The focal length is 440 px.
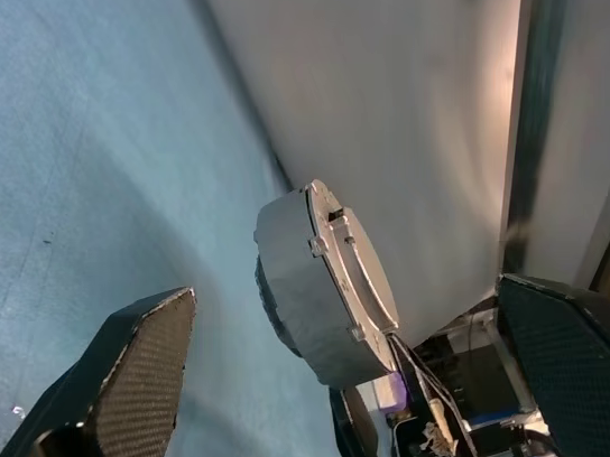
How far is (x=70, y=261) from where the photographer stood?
0.592 feet

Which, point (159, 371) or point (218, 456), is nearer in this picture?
point (159, 371)

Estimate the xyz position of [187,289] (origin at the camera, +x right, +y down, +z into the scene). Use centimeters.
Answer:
(-2.8, 1.5, 10.7)

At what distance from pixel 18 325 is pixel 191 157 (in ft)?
0.768

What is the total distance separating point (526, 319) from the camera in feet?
0.309

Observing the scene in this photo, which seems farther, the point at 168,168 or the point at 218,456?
the point at 168,168

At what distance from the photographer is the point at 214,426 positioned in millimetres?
256

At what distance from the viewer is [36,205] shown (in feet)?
0.554

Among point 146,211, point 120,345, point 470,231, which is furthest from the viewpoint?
point 470,231

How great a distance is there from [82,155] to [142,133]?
8.1 centimetres

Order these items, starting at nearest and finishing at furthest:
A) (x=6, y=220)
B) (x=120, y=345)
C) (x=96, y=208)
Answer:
(x=120, y=345) → (x=6, y=220) → (x=96, y=208)

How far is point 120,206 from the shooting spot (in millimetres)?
237

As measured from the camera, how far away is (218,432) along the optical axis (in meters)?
0.258

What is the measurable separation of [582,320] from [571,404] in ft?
0.053

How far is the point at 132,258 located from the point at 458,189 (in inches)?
29.10

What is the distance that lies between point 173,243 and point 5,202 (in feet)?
0.456

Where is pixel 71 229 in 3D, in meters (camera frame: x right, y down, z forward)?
(-0.101, 0.000, 0.188)

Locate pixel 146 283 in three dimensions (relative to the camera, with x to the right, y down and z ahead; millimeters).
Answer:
(-86, 30, 237)

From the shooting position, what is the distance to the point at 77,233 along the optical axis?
19.1 centimetres

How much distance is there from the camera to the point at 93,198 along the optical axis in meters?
0.214

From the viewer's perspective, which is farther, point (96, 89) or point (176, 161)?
point (176, 161)

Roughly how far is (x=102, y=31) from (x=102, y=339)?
0.263 m

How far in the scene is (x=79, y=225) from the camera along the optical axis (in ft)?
0.637
